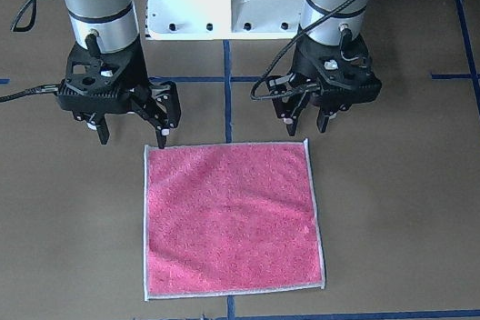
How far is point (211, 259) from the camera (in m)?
0.868
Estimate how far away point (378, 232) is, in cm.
89.6
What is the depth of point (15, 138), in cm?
93.0
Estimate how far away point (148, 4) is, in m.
1.041
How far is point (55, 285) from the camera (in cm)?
84.5
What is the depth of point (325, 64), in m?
0.754
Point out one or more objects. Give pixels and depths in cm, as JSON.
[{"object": "pink towel with grey edge", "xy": [222, 218], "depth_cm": 88.8}]
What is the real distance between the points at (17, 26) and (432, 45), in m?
0.676
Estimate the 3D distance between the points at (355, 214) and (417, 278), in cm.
12.8
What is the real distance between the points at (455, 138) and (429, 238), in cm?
18.0
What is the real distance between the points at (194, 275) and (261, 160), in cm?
20.5
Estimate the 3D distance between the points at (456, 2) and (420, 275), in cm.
51.4
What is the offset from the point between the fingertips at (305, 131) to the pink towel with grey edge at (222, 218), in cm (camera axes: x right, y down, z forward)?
-11.9, 13.0, -3.7
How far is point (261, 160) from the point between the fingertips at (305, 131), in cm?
7.7
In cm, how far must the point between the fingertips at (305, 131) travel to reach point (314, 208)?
11.7
